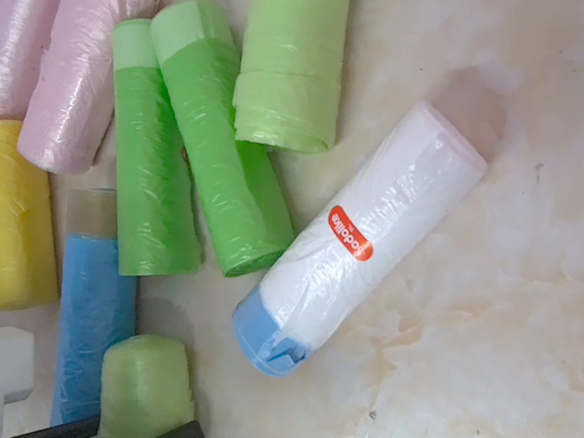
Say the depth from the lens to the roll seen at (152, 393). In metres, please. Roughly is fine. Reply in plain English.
Looks like 0.30 metres.
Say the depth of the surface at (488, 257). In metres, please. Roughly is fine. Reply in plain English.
Looks like 0.23 metres.
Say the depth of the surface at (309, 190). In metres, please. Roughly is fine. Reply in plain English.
Looks like 0.29 metres.
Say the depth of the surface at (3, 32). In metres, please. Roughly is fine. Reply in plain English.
Looks like 0.39 metres.
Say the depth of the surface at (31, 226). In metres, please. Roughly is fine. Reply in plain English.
Looks like 0.40 metres.
